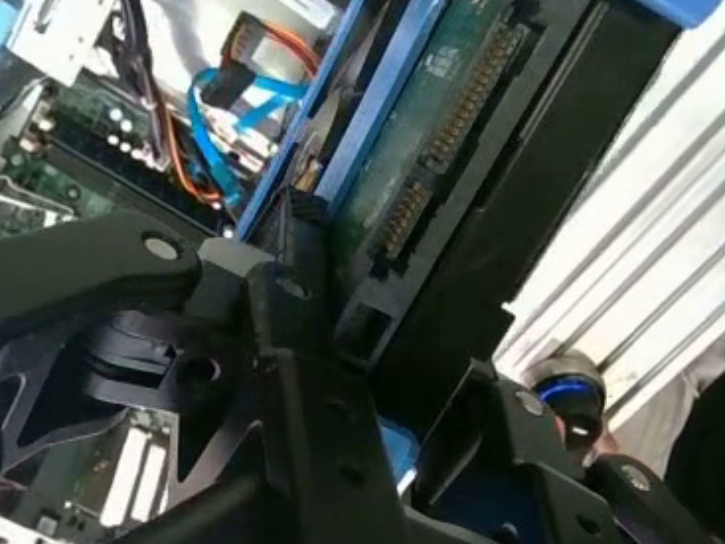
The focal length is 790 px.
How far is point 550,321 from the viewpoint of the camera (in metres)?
0.638

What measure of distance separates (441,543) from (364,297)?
0.043 meters

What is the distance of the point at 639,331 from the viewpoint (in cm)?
64.6

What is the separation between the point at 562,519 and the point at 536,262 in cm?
4.2

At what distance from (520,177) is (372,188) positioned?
0.098ft

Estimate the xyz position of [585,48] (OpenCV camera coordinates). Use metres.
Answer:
(0.030, -0.030, 0.111)

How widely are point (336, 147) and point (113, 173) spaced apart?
38.7 cm

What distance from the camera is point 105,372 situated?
104 mm

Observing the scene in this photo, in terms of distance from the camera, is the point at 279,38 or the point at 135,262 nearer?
the point at 135,262

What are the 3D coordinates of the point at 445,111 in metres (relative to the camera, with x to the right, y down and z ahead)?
(0.012, -0.024, 0.121)

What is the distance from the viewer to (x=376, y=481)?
8.2cm

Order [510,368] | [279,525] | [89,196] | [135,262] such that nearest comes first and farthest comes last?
[279,525]
[135,262]
[89,196]
[510,368]

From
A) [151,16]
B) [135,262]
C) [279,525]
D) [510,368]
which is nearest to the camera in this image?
[279,525]

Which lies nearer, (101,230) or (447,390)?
(101,230)

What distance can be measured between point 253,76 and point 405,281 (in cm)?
25.6

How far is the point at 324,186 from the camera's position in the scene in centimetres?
16.2

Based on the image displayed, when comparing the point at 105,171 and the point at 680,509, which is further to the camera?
the point at 105,171

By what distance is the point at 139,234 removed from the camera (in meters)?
0.108

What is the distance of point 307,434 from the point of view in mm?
83

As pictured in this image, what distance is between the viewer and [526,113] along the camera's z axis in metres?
0.114

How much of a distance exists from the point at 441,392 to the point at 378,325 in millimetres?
15

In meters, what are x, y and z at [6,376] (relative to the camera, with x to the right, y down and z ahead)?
(-0.040, 0.012, 0.086)

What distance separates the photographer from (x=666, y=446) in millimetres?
968
